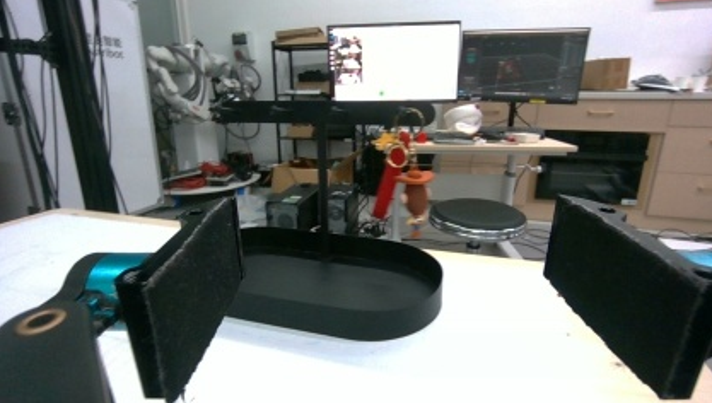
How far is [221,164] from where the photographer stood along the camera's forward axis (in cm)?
295.3

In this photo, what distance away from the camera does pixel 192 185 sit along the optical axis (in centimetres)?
280.0

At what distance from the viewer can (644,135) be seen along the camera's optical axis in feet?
7.201

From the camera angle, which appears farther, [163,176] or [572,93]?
[163,176]

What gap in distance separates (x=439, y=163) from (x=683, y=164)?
140.4cm

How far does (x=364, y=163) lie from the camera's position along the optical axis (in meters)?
3.007

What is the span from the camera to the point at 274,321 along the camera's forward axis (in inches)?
13.18

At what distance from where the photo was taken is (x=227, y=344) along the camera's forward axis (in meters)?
0.313

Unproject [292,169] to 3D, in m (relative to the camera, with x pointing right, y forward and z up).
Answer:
(-0.468, 2.748, 0.233)

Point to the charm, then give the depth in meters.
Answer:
(405, 190), 0.382 meters

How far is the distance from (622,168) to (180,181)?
9.921ft

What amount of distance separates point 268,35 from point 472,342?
3391 millimetres

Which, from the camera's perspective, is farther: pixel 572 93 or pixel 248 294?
pixel 572 93

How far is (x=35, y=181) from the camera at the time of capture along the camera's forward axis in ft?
5.741

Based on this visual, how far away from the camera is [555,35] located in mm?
1601

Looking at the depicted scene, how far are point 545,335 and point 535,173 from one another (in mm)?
2374

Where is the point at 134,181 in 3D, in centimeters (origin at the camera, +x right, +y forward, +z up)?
(-136.9, 227.1, 12.1)

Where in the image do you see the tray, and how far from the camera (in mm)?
(335,292), 395 mm

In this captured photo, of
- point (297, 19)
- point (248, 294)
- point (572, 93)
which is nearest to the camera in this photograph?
point (248, 294)
